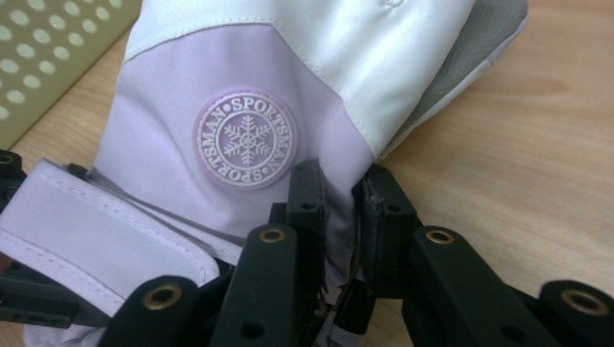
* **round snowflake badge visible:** yes
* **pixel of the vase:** not in view
